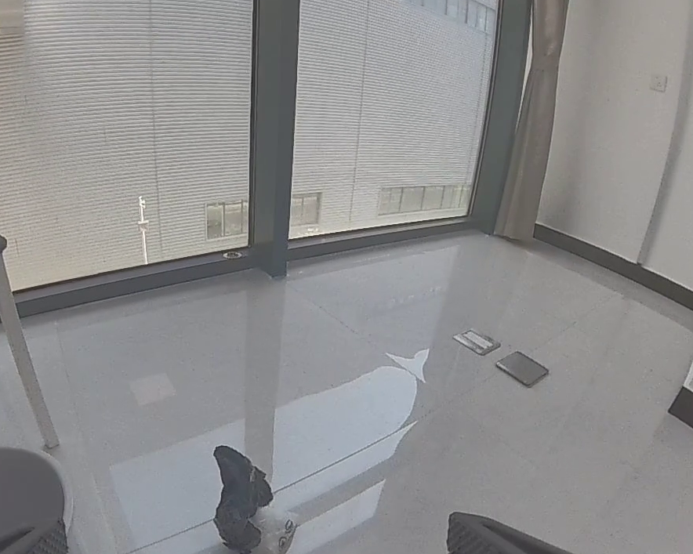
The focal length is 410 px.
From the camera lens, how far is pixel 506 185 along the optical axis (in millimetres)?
2334

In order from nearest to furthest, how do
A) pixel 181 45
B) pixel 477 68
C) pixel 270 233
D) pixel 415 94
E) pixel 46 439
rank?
pixel 46 439 < pixel 181 45 < pixel 270 233 < pixel 415 94 < pixel 477 68

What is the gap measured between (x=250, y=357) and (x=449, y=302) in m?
0.798

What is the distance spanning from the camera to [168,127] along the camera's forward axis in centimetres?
121.1

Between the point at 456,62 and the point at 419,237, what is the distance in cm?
91.8

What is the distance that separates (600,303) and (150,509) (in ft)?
6.212

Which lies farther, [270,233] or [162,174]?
[270,233]

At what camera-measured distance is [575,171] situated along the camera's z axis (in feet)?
7.431

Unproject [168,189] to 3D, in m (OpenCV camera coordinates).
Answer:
(-0.589, -0.310, 1.283)

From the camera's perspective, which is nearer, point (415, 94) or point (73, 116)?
point (73, 116)

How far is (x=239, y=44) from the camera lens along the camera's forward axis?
1.270 metres

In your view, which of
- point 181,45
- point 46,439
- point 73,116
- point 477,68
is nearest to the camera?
point 46,439

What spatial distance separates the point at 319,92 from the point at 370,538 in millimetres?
1468

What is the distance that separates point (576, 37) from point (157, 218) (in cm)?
240.0

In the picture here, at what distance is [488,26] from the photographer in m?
2.062

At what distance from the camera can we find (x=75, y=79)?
96.2 cm

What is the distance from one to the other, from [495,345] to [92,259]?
1.333 m

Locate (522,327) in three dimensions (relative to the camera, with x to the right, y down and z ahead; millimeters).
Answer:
(618, 165, 1401)

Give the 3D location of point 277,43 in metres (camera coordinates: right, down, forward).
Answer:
(-0.194, -0.757, 1.219)

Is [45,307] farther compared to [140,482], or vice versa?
[45,307]

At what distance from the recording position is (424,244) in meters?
2.080

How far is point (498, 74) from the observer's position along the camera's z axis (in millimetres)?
2185

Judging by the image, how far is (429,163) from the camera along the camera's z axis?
6.925ft
